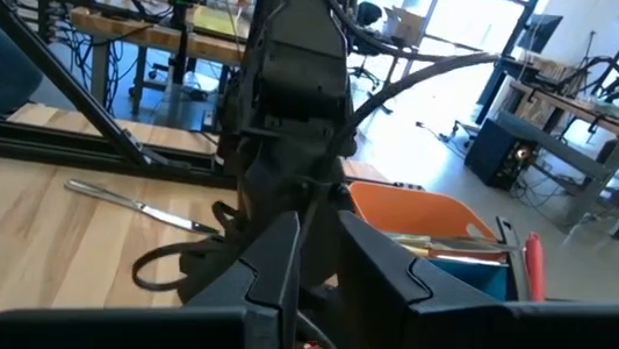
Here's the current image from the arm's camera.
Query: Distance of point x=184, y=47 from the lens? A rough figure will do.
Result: roughly 1.5 m
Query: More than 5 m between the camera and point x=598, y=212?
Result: nope
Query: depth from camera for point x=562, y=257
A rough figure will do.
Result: roughly 2.7 m
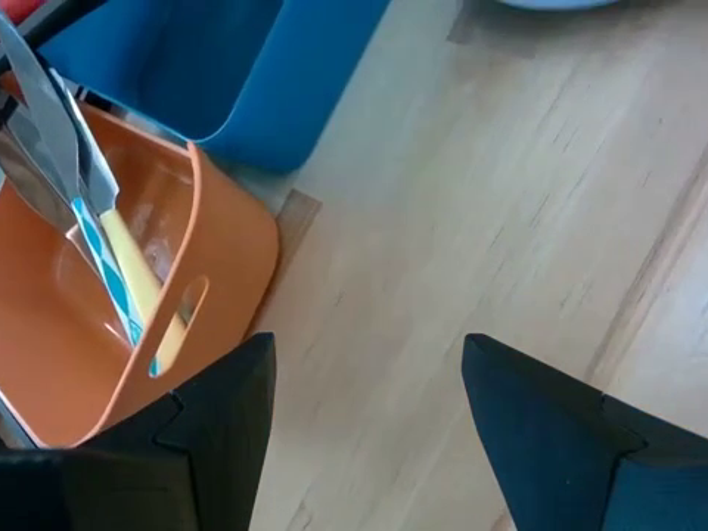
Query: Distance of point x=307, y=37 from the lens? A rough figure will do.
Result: roughly 0.2 m
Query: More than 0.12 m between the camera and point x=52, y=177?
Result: yep
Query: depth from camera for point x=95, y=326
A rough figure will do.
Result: roughly 0.3 m
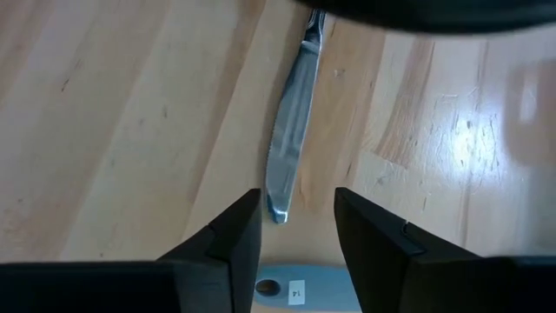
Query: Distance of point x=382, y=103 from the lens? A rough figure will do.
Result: roughly 0.2 m
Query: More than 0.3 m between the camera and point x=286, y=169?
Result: nope
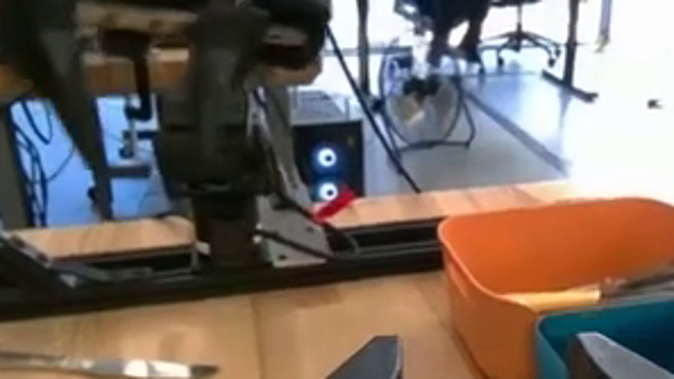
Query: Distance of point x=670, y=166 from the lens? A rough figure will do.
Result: roughly 3.4 m
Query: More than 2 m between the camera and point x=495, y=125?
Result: yep
